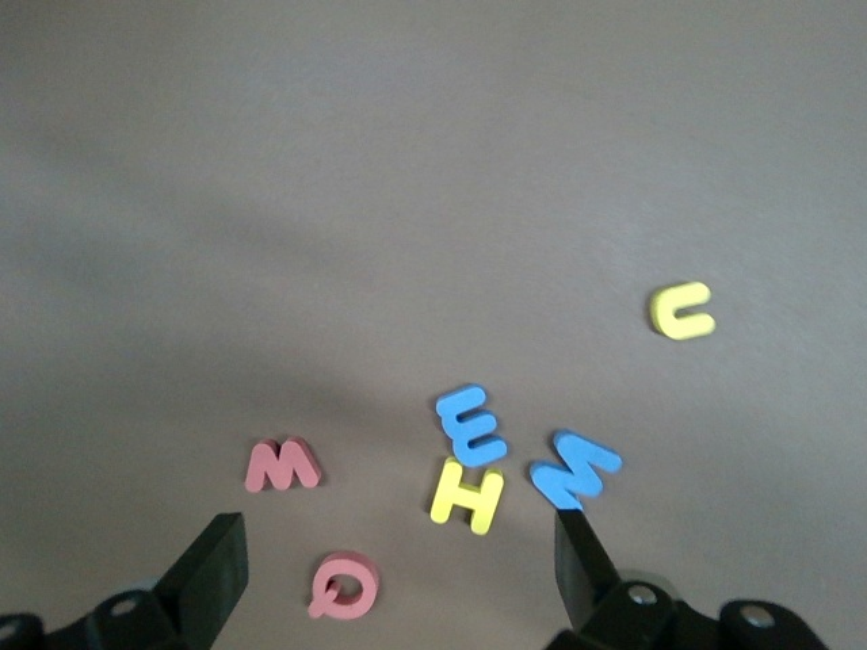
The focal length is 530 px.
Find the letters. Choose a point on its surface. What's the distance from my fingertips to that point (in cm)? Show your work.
Where the fingertips would meet: pixel (401, 517), depth ≈ 16.4 cm
Letters: pixel (468, 461), depth ≈ 24.9 cm
Ahead = object depth - fingertip depth = 24.9 - 16.4 = 8.5 cm
Right of the fingertips ≈ 2.6 cm
Down from the fingertips ≈ 0.4 cm
Straight-line distance = √(ahead² + right² + down²) = √(8.5² + 2.6² + 0.4²) = 8.9 cm
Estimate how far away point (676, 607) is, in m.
0.101
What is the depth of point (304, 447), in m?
0.254
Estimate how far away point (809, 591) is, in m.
0.261
